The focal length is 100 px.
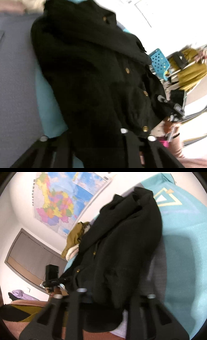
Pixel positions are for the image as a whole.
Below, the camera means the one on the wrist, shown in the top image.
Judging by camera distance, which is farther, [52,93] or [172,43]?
[172,43]

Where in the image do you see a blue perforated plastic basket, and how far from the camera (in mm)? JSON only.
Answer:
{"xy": [160, 62], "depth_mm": 789}

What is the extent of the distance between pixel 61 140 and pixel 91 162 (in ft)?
0.123

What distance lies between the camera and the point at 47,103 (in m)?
0.106

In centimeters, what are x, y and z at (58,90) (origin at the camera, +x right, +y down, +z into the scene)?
(-5.5, 0.8, 10.8)

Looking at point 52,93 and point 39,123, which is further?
point 52,93

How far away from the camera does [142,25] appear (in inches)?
20.04

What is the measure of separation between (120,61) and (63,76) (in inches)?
6.06

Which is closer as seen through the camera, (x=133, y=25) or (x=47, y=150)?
(x=47, y=150)

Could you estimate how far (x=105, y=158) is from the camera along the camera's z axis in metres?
0.072

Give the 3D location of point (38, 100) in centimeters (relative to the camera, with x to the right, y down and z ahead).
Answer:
(-8.0, 2.0, 9.8)

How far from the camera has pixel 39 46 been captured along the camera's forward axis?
10.8 centimetres

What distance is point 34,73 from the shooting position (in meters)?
0.103

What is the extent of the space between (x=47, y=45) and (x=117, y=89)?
0.132 metres

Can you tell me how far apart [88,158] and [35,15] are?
26.9 centimetres

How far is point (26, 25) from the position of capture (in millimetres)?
110

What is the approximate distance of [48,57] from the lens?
11.1 centimetres

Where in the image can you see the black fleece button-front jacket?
(90, 69)

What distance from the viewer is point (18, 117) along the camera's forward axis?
6.8 cm
